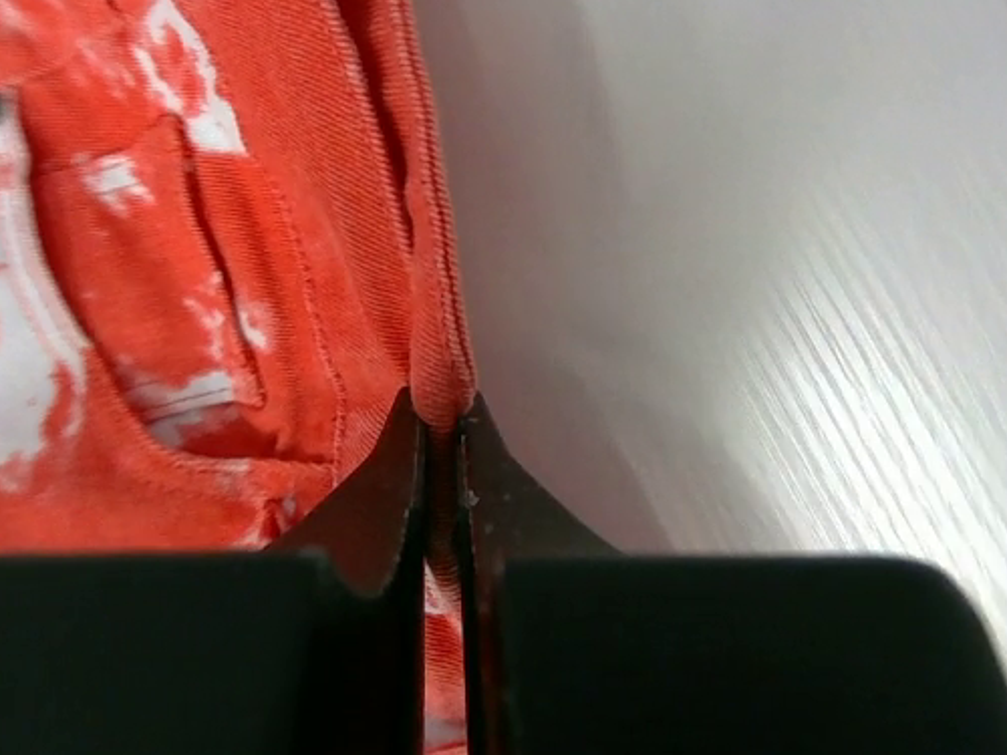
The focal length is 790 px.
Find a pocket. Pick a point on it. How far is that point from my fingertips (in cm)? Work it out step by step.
Where the fingertips would meet: pixel (443, 412), depth: about 14.9 cm
Pocket: pixel (141, 278), depth: about 18.8 cm
Forward = object depth - fingertip depth = 18.8 - 14.9 = 3.9 cm
Right of the fingertips: about -7.3 cm
Down from the fingertips: about -2.6 cm
Total distance = sqrt(forward^2 + right^2 + down^2) = sqrt(3.9^2 + (-7.3)^2 + (-2.6)^2) = 8.7 cm
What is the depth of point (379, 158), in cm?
14.5
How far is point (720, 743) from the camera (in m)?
0.029
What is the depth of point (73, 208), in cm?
19.4
